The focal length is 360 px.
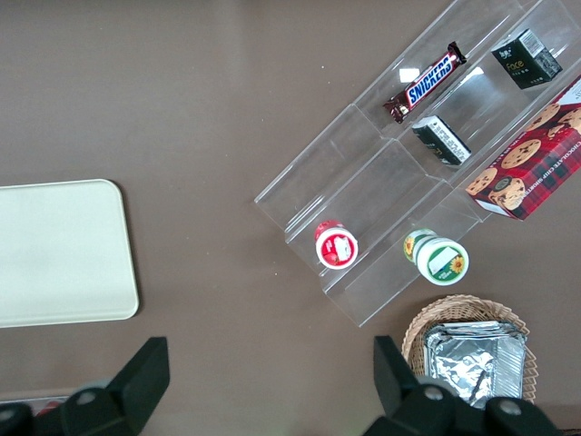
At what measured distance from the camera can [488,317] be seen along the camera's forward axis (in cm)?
62.0

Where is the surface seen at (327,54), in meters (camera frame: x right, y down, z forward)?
(0.050, -0.257, 0.576)

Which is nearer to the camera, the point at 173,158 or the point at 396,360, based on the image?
the point at 396,360

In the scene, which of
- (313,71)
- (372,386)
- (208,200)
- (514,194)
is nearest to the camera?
(514,194)

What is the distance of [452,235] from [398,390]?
48.0 centimetres

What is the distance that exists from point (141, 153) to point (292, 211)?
27.5cm

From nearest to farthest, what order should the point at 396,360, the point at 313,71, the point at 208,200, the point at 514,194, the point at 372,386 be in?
the point at 396,360
the point at 514,194
the point at 313,71
the point at 208,200
the point at 372,386

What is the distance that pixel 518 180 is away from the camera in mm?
402

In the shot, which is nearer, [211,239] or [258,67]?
[258,67]

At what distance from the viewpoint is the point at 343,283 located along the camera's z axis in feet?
2.03

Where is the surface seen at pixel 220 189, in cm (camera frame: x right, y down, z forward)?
(-13.0, -4.5, 61.9)

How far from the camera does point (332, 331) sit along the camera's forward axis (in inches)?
25.89

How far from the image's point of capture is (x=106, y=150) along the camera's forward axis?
2.008 feet

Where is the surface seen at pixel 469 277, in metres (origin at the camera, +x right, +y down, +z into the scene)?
(0.304, 0.109, 0.633)

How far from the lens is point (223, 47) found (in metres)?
0.58

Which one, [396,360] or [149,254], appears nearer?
[396,360]

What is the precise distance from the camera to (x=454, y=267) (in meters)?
0.39

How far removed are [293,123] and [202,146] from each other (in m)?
0.16

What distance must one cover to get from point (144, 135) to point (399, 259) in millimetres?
470

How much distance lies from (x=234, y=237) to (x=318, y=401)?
349 mm

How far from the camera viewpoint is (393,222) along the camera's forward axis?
0.62m

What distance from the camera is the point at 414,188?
0.61 metres

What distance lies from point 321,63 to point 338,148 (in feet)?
0.45
